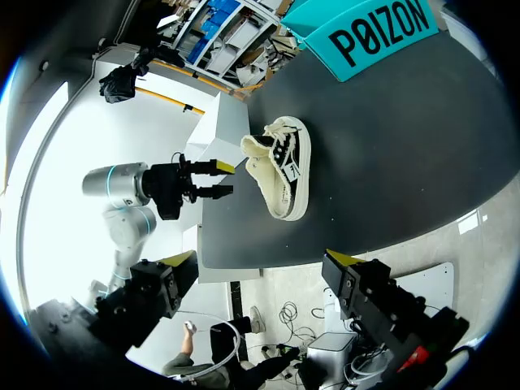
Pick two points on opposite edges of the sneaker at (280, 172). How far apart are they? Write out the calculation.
True span ≈ 13.0 cm
Endpoints: (258, 184), (310, 157)
Apparent span = √((310 - 258)² + (184 - 157)²) = 59 px
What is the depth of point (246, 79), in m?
2.13
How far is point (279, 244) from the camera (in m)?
0.39
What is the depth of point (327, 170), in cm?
32.9
